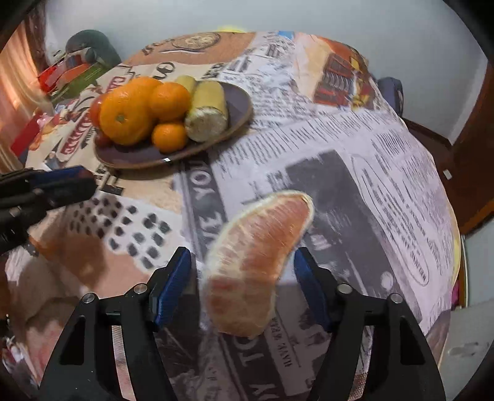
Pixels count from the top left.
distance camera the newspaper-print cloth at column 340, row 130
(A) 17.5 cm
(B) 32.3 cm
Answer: A
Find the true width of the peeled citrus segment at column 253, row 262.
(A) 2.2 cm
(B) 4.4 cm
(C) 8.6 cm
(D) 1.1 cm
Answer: B
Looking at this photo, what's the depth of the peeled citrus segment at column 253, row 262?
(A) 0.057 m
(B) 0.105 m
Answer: B
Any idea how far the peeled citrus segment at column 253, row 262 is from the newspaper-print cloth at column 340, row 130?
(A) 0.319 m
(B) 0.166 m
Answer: B
